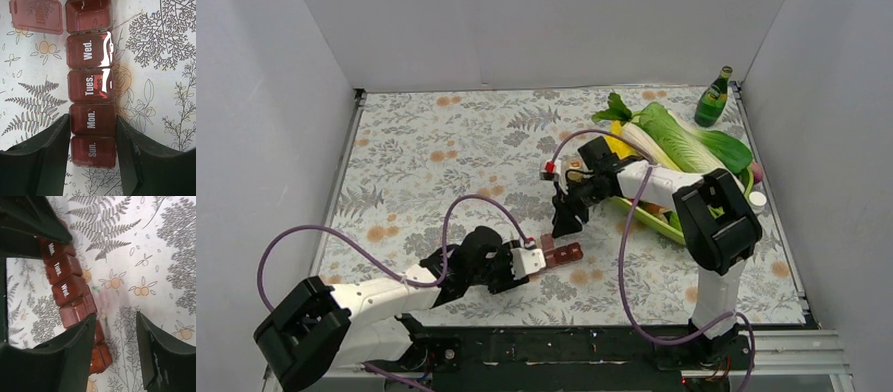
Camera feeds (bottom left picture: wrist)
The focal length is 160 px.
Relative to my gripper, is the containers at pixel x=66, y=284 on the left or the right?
Left

